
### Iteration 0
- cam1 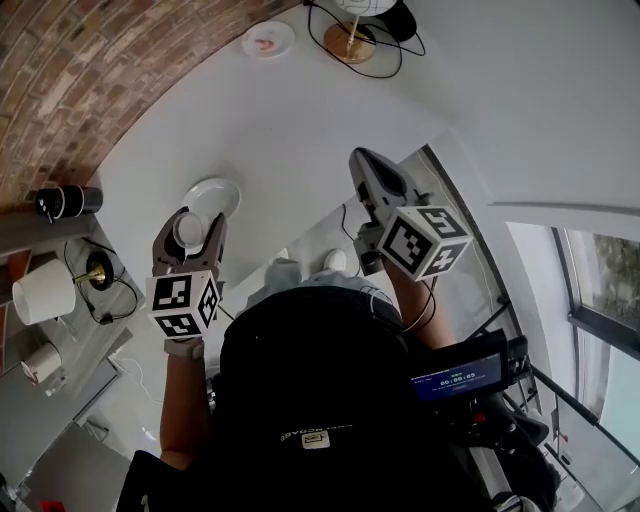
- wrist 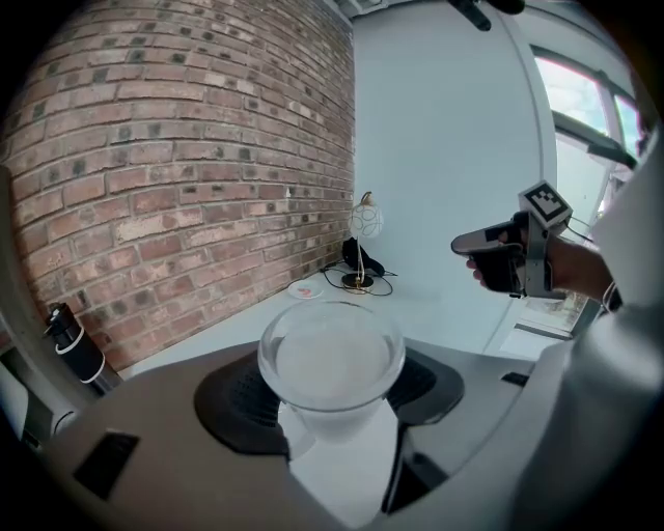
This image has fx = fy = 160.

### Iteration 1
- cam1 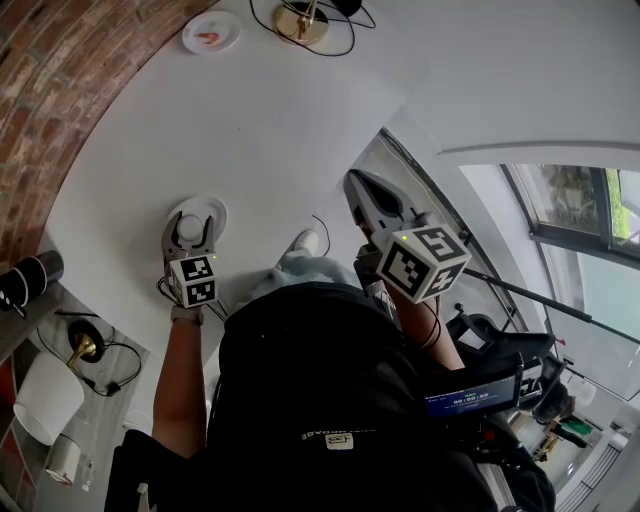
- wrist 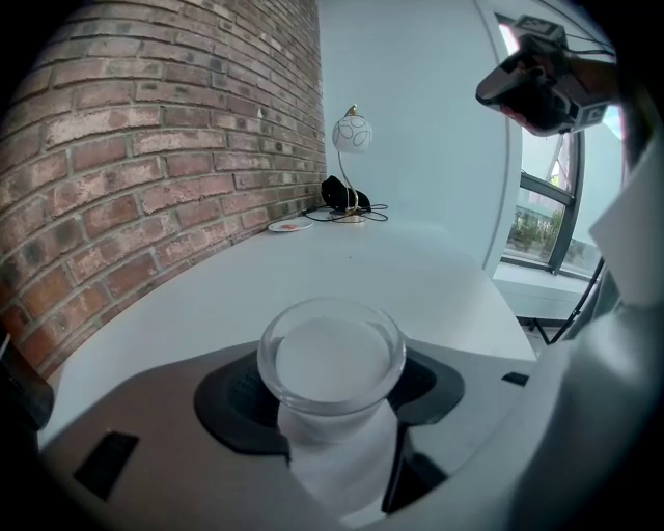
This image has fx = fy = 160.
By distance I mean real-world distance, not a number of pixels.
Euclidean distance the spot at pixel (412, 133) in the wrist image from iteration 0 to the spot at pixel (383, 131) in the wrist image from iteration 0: 6.7 inches
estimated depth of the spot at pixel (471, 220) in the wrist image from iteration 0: 24.6 inches
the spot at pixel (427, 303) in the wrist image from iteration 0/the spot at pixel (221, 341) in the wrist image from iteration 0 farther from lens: the spot at pixel (427, 303) in the wrist image from iteration 0
